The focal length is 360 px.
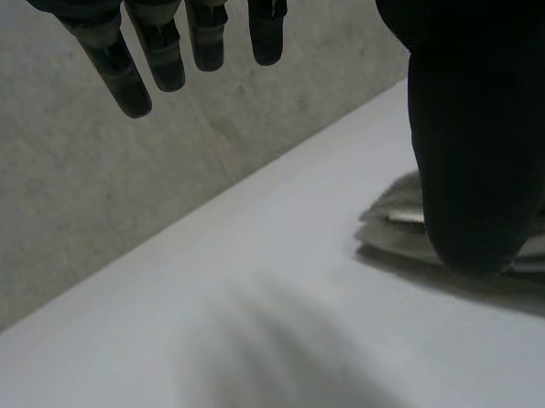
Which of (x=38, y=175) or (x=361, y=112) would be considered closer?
(x=38, y=175)

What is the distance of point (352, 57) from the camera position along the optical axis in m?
0.804

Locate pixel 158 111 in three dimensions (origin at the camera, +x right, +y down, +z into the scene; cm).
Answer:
(-19.9, -16.3, 63.2)

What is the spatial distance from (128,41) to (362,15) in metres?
0.512

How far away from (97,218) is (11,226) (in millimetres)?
120

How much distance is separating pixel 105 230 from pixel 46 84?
0.810 feet

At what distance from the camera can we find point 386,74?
2.809 feet

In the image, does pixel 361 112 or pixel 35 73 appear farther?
pixel 361 112

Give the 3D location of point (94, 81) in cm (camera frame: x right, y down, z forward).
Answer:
(-28.7, -19.8, 58.2)

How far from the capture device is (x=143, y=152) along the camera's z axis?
63.0 cm

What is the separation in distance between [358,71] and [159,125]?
0.466 m

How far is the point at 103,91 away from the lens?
1.933ft

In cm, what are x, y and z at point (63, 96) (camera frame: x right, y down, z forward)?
(-32.7, -16.9, 56.6)

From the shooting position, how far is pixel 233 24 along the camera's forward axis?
671mm

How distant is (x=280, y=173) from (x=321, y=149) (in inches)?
3.49

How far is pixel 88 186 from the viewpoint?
598 millimetres

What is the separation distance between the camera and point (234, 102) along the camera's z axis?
0.692 metres

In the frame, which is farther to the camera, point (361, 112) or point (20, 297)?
point (361, 112)

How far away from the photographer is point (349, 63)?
0.802 m

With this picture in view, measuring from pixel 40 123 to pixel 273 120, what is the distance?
1.324 feet

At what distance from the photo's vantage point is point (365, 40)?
815 mm
